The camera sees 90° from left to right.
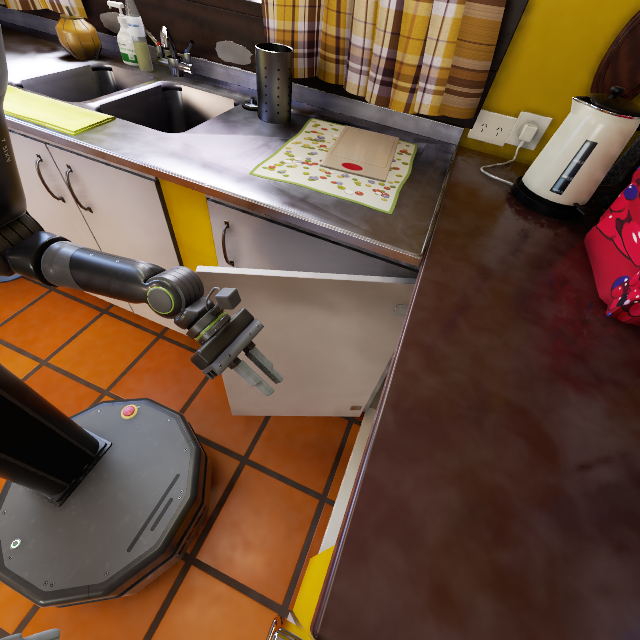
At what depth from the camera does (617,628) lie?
0.288 m

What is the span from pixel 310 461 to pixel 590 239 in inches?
43.03

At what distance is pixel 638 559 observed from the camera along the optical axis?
325 millimetres

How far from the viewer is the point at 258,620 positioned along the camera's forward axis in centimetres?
92.8

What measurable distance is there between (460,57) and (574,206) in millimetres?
460

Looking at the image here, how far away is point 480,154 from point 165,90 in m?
1.048

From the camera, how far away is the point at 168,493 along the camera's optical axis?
2.888 ft

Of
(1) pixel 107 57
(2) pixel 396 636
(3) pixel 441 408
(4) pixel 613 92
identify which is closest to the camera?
(2) pixel 396 636

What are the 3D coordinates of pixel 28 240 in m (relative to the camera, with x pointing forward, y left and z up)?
(0.482, 0.445, 0.121)

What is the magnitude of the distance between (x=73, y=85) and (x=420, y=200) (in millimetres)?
1225

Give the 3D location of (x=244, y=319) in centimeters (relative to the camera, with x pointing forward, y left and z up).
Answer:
(51.3, 12.2, 0.1)

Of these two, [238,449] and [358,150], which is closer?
[358,150]

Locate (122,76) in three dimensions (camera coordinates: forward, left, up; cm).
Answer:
(112.3, 70.1, 86.4)

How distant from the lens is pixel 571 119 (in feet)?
2.224

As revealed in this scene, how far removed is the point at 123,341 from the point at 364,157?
4.306ft

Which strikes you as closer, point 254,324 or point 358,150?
point 254,324

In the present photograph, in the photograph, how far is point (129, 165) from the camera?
72.3 cm

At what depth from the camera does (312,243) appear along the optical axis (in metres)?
0.718

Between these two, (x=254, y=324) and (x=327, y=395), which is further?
(x=327, y=395)

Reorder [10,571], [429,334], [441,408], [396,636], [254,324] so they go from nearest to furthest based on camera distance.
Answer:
[396,636], [441,408], [429,334], [254,324], [10,571]

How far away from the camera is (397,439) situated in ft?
1.234

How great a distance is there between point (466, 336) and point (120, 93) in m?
1.176

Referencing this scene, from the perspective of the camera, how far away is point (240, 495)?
3.687 ft
